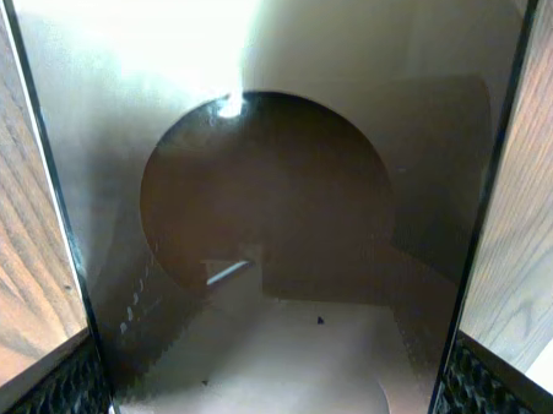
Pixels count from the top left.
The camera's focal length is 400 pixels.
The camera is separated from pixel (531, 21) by 20.7 cm.
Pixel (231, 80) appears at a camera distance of 6.6 cm.
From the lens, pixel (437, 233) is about 7.7 cm away.
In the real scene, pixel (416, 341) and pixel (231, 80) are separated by 6.7 cm, point to point.
